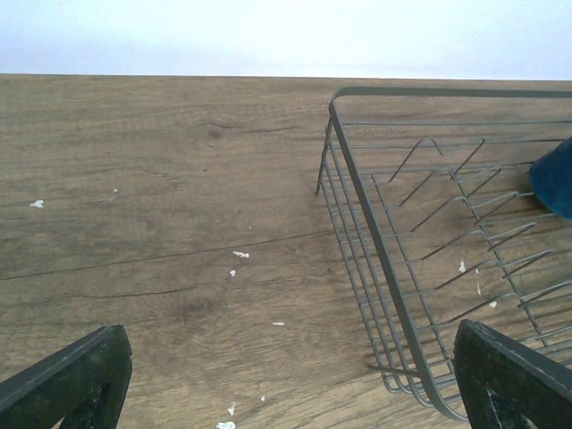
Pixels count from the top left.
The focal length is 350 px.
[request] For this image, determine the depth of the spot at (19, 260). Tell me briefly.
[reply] 28.0 centimeters.
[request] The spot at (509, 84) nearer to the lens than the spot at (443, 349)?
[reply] No
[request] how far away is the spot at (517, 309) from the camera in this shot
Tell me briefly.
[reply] Maybe 35.8 centimeters.
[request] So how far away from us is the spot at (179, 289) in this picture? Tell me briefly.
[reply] Its depth is about 29.7 centimeters.
